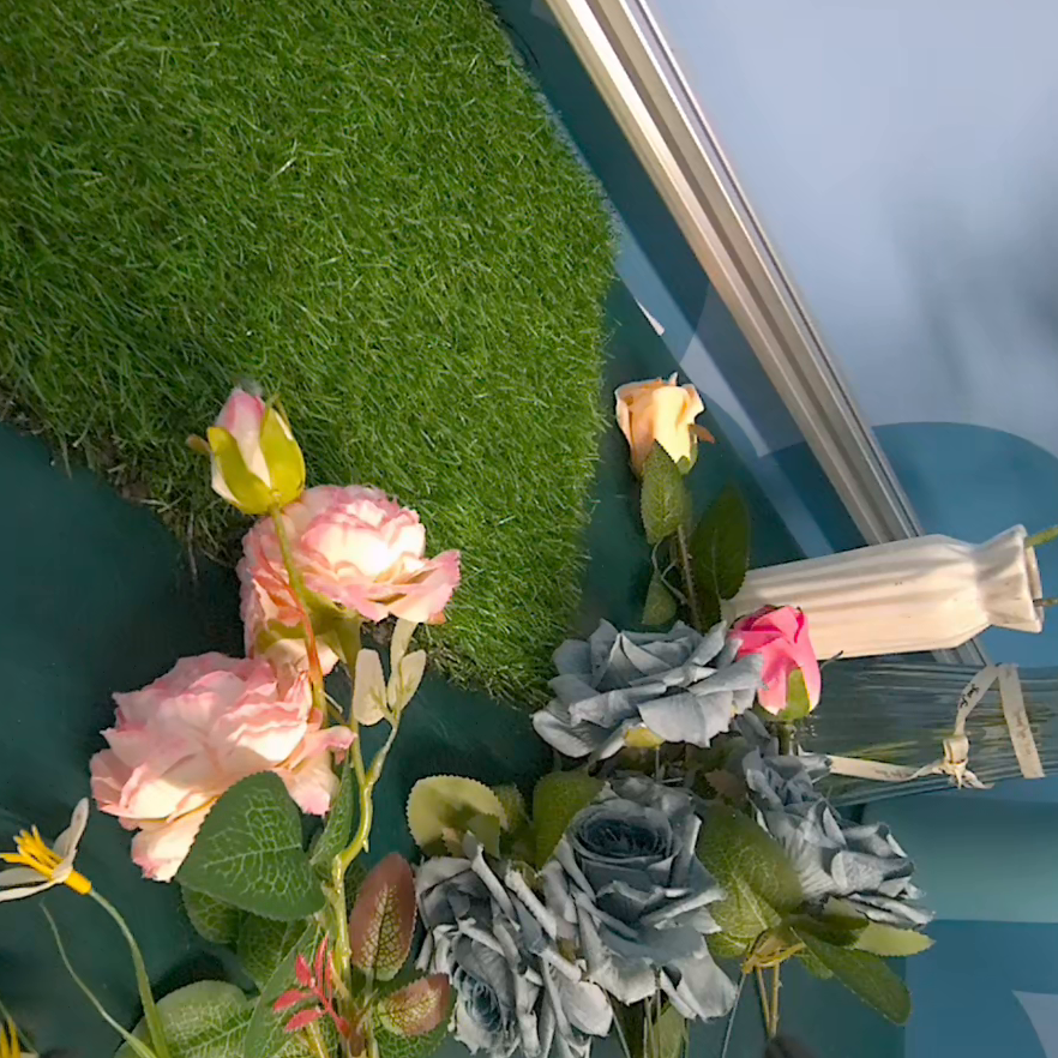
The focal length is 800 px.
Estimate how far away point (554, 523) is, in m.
0.388
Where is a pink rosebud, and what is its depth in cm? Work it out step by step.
Position in the image: (217, 725)
Endpoints: (98, 804), (315, 709)
Size in pixels = √((315 − 98)² + (804 − 709)²) = 237 px
Physical size ≈ 6.3 cm
Depth = focal length × physical size / size in pixels = 800 × 6.3 / 237 = 21.3 cm
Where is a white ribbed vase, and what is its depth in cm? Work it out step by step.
Position in the image: (913, 594)
Endpoints: (875, 546), (892, 652)
Size in pixels = √((892 − 875)² + (652 − 546)²) = 107 px
Physical size ≈ 5.4 cm
Depth = focal length × physical size / size in pixels = 800 × 5.4 / 107 = 40.4 cm
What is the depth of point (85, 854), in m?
0.225
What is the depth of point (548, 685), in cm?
37.1
